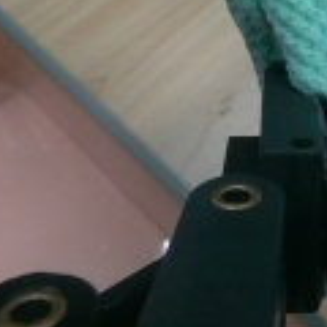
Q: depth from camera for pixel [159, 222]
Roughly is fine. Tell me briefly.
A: 272 mm from the camera.
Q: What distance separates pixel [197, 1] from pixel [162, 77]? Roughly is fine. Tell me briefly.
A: About 54 mm, straight-line.
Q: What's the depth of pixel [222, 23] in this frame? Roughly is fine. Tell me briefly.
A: I'd say 327 mm.
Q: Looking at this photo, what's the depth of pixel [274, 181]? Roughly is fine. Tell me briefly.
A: Looks like 80 mm.
